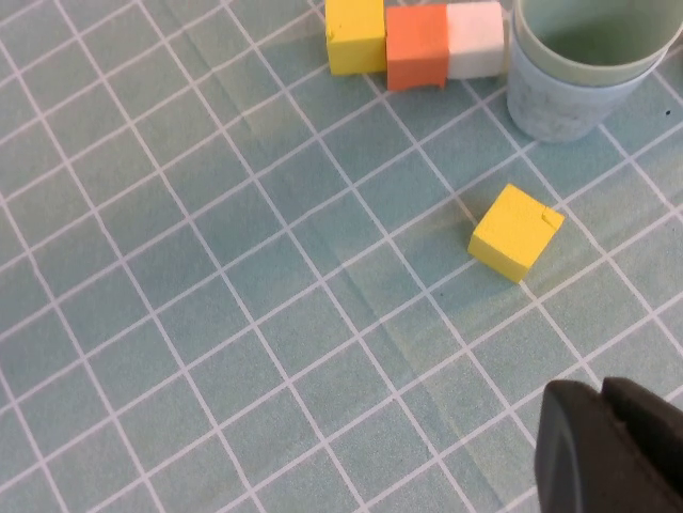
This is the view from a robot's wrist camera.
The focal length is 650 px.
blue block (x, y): Blue block not found.
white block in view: Yes.
